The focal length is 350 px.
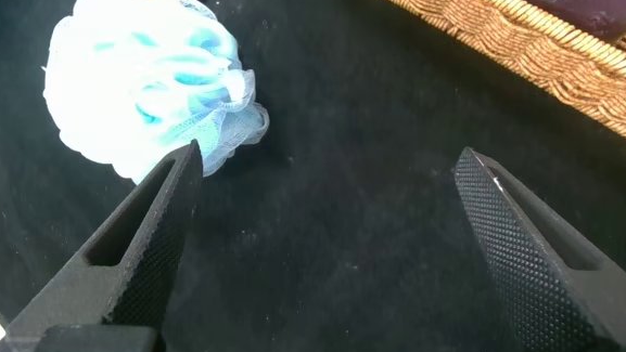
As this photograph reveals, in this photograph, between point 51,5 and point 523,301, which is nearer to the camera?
point 523,301

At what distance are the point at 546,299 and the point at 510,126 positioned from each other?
19.0cm

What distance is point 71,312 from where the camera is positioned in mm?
64

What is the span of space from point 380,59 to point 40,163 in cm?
34.2

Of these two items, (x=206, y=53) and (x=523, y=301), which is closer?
(x=523, y=301)

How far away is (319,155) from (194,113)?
10.1cm

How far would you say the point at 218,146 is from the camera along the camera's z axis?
233 millimetres

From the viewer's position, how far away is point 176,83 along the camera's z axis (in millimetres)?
206

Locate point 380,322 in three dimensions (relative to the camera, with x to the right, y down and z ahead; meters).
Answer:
(0.048, 0.106, 0.255)

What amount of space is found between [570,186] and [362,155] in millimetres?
136

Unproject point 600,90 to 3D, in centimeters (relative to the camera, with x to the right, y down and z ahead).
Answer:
(16.0, -4.8, 19.9)

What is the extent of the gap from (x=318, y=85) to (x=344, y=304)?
0.557 feet

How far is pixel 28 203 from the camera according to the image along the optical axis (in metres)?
0.34

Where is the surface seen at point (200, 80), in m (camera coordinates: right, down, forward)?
(-0.071, -0.060, 0.219)

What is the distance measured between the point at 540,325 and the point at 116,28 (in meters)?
0.24

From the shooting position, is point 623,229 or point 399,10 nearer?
point 623,229

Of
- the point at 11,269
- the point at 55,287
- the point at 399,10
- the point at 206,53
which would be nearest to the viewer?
the point at 55,287

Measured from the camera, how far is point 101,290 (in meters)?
0.07

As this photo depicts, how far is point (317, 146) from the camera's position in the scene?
27.6 centimetres

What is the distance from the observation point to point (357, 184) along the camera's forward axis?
0.27 m

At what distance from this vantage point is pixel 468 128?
0.25 metres

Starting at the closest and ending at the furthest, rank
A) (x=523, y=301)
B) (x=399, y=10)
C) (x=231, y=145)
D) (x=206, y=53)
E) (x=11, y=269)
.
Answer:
(x=523, y=301)
(x=206, y=53)
(x=231, y=145)
(x=399, y=10)
(x=11, y=269)

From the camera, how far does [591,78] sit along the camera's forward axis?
0.19 metres
